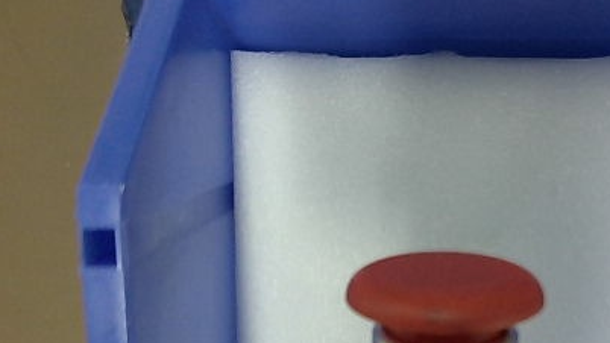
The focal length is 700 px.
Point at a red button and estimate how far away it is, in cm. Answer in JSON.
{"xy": [437, 301], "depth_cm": 13.4}
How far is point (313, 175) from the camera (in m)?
0.284
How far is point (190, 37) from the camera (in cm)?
23.1
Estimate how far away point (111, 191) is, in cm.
17.8
